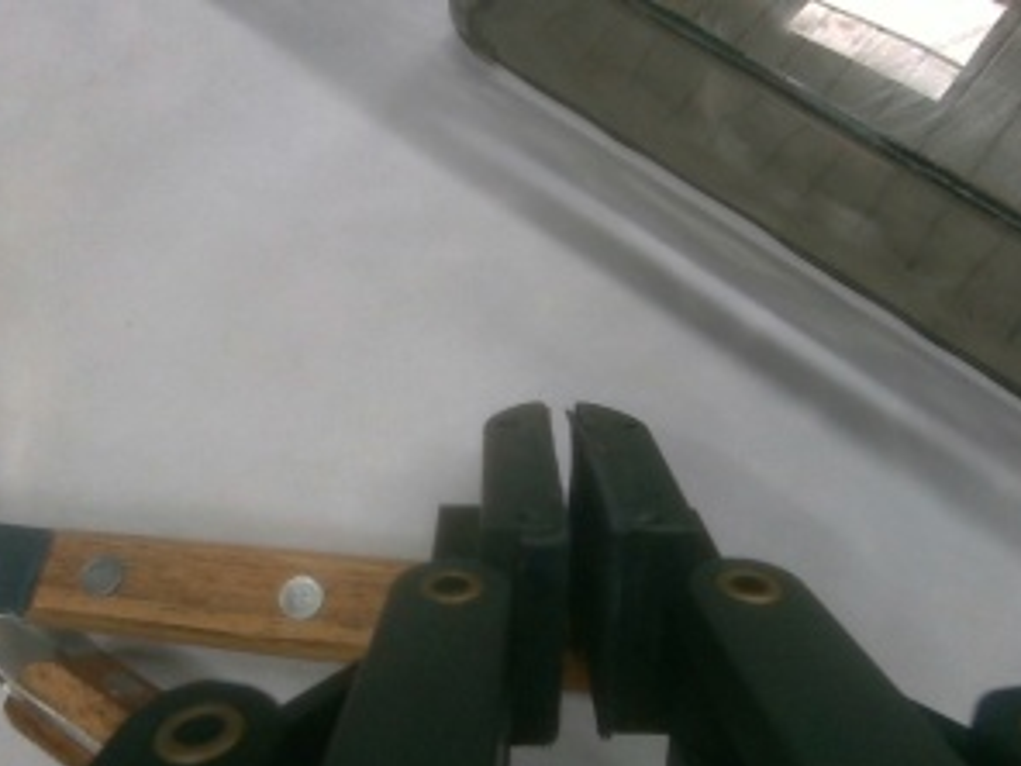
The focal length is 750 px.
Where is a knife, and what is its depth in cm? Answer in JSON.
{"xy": [277, 602], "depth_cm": 10.1}
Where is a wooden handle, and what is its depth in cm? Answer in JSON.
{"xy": [170, 591], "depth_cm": 10.1}
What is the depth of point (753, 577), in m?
0.069
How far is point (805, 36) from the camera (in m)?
0.153
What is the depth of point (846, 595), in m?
0.113
